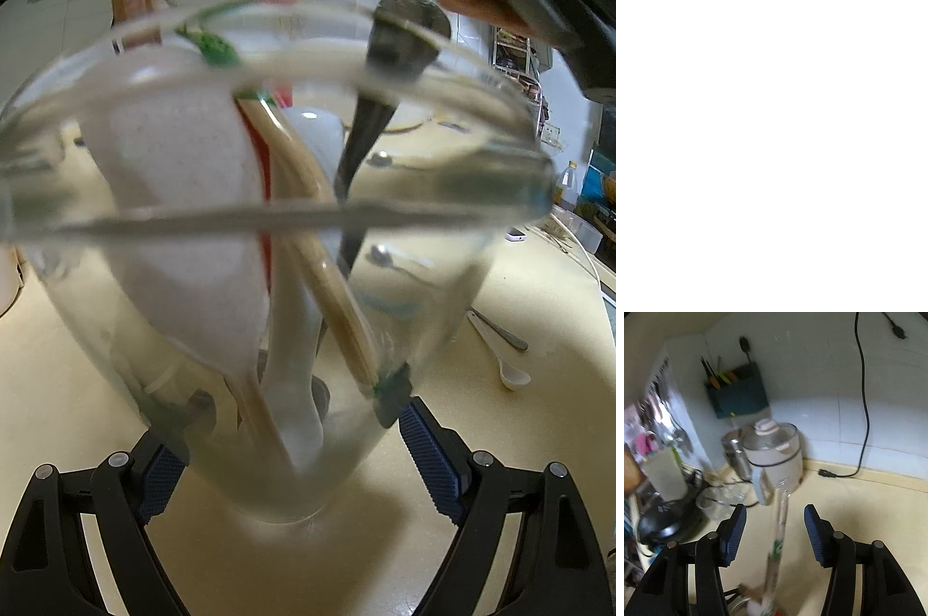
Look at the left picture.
Q: What's the camera depth reading for the metal spoon at (499, 329)?
A: About 0.240 m.
Q: What is the depth value of the white ceramic spoon at (515, 380)?
A: About 0.186 m.
Q: Tell me: the spot at (191, 561) or the spot at (530, 366), which is nearer the camera?
A: The spot at (191, 561).
Q: What's the depth to the spot at (527, 448)?
A: About 0.143 m.
Q: What is the direct line distance between the white ceramic spoon at (515, 380) and the metal spoon at (499, 329)?
A: About 0.068 m.
